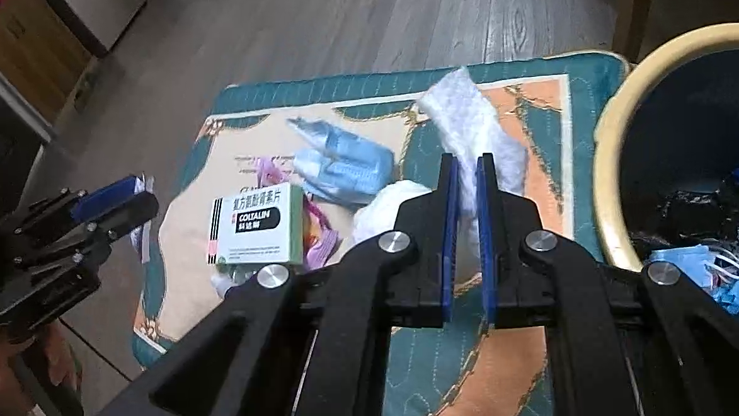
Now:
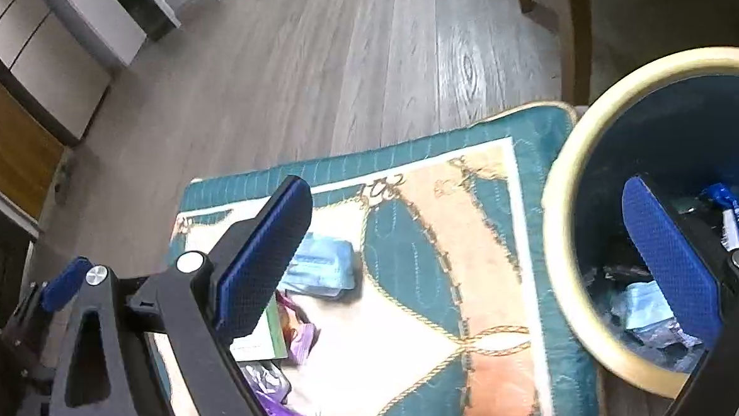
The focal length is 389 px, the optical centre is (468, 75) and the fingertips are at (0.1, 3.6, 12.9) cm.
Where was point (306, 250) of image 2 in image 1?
[349, 150]
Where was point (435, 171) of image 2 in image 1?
[488, 96]
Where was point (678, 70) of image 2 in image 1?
[732, 39]
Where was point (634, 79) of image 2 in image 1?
[691, 38]
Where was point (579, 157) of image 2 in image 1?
[634, 98]
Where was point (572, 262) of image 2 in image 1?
[615, 198]
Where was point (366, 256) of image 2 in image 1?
[405, 171]
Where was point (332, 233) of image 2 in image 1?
[377, 140]
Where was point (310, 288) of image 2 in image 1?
[342, 193]
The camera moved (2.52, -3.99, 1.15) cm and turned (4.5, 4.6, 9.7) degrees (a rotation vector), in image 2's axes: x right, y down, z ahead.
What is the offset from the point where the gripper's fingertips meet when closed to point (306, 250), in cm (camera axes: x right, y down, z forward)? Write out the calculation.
Same point in image 1: (349, 150)
Lens distortion: too large to triangulate
Depth ≈ 26.7 cm
Right of the camera ≈ -12.8 cm
Down from the camera ≈ 13.9 cm
Offset = (right, down, depth) - fingertips = (-12.8, 13.9, 26.7) - (0.1, 3.6, 12.9) = (-12.9, 10.3, 13.8) cm
If I closed now, would that point be between the fingertips? no
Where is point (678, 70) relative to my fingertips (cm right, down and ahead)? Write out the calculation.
Same point in image 1: (732, 39)
Lens distortion: too large to triangulate
Depth ≈ 28.0 cm
Right of the camera ≈ 17.0 cm
Down from the camera ≈ -0.3 cm
Offset = (right, down, depth) - fingertips = (17.0, -0.3, 28.0) - (0.1, 3.6, 12.9) = (16.9, -3.9, 15.1) cm
If I closed now, would that point be between the fingertips? no
